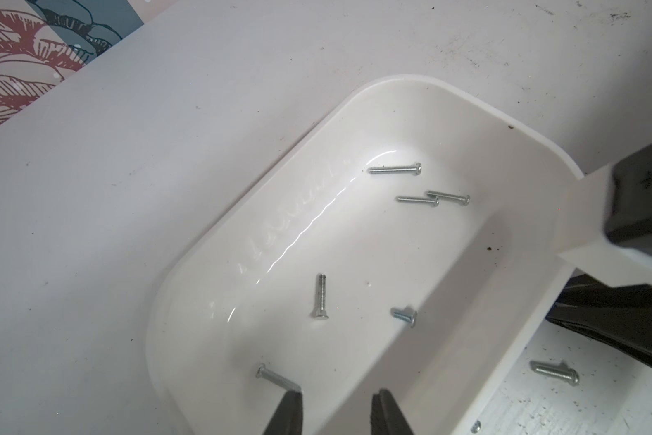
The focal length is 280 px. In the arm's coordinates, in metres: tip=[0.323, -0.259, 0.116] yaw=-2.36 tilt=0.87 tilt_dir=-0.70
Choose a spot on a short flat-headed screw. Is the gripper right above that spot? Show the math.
Short flat-headed screw: at (450, 197)
Going straight down, the gripper lands at: (353, 383)
Gap right in the image ~ 0.084 m
Gap up in the image ~ 0.130 m
Image right, in the arm's axes = (cos(yaw), sin(yaw)) = (cos(-2.36), sin(-2.36)) = (-0.710, -0.704)
Image up, in the arm's axes = (-sin(yaw), cos(yaw)) = (0.704, -0.710)
Move = gap right * image right + gap up * image up = 0.084 * (-0.710, -0.704) + 0.130 * (0.704, -0.710) = (0.032, -0.151) m
New position = tip + move = (0.323, -0.259) + (0.032, -0.151) = (0.355, -0.410) m
Distance to move = sqrt(0.032**2 + (-0.151)**2) = 0.154 m
Lined up (within 0.02 m)? 0.154 >= 0.02, so no
